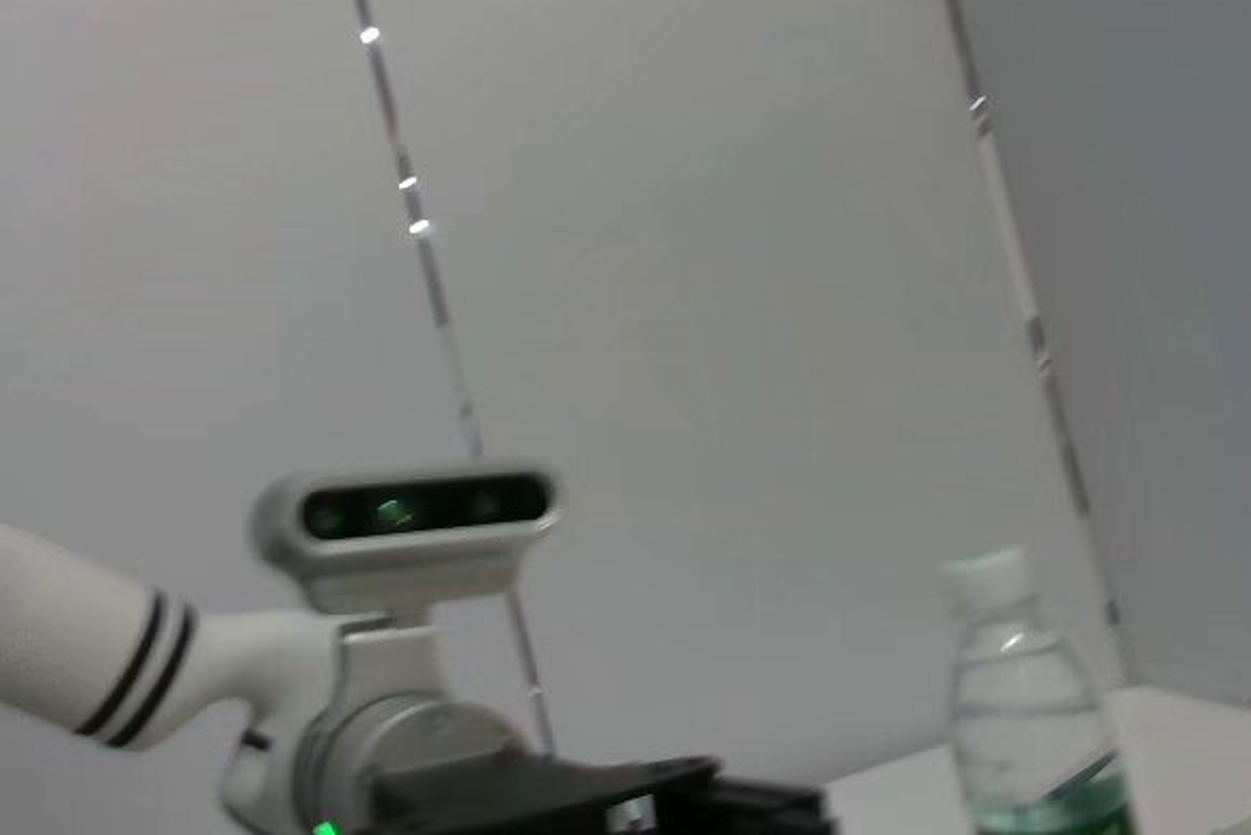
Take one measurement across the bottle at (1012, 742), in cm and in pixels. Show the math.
Real size ≈ 5.7 cm
Opposite edges: (955, 756), (1106, 720)
Size in the image = sqrt((1106 - 955)^2 + (756 - 720)^2) = 155 px
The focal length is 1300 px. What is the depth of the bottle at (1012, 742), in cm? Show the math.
Depth = focal length * real size / size in the image = 1300 * 5.7 / 155 = 47.8 cm
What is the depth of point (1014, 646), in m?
0.49
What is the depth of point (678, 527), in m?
0.88
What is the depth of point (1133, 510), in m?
0.89
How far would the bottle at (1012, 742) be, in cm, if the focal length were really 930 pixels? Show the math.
Depth = focal length * real size / size in the image = 930 * 5.7 / 155 = 34.2 cm
